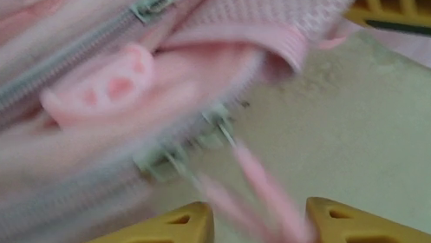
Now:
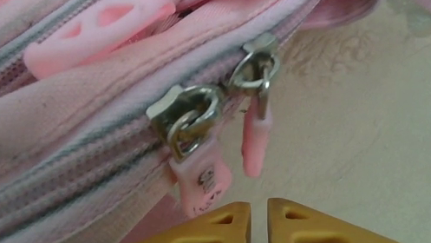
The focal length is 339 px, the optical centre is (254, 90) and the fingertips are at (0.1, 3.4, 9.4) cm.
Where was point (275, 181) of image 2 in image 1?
[254, 181]
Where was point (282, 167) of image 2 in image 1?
[261, 168]
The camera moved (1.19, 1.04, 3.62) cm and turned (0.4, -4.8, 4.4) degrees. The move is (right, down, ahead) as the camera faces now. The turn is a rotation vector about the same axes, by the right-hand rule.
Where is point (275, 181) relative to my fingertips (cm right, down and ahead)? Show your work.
Same point in image 1: (254, 181)
Lens distortion: small
Corrected for the turn = (254, 181) rotated by (-0.4, 4.8, -4.4) degrees = (290, 183)
Parallax in x = 290 - 275 = 15 px
Pixels from centre = 290 - 254 = 36 px
Depth = (focal length × move right - pixels from centre × move ahead) / parallax = (339 × 1.19 - 36 × 3.62) / 15 = (403.41 - 130.32) / 15 = 273.09 / 15 = 18.2 cm
Right of the camera = (x - centre x) × depth / focal length = (275 - 254) × 18.2 / 339 = 1.1 cm
Down from the camera = (y - centre y) × depth / focal length = (181 - 90) × 18.2 / 339 = 4.9 cm
Offset = (right, down, depth) - fingertips = (1.1, 4.9, 18.2) - (0.1, 3.4, 9.4) = (1.0, 1.5, 8.8) cm
Would closing now pinch that exact spot? no
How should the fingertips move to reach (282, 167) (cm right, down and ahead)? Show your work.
Same point in image 1: (261, 168)
Lens distortion: small
Corrected for the turn = (261, 168) rotated by (-0.4, 4.8, -4.4) degrees = (296, 169)
Parallax in x = 296 - 282 = 14 px
Pixels from centre = 296 - 254 = 42 px
Depth = (focal length × move right - pixels from centre × move ahead) / parallax = (339 × 1.19 - 42 × 3.62) / 14 = (403.41 - 152.04) / 14 = 251.37 / 14 = 18.0 cm
Right of the camera = (x - centre x) × depth / focal length = (282 - 254) × 18.0 / 339 = 1.5 cm
Down from the camera = (y - centre y) × depth / focal length = (167 - 90) × 18.0 / 339 = 4.1 cm
Offset = (right, down, depth) - fingertips = (1.5, 4.1, 18.0) - (0.1, 3.4, 9.4) = (1.4, 0.7, 8.6) cm
Would closing now pinch that exact spot? no
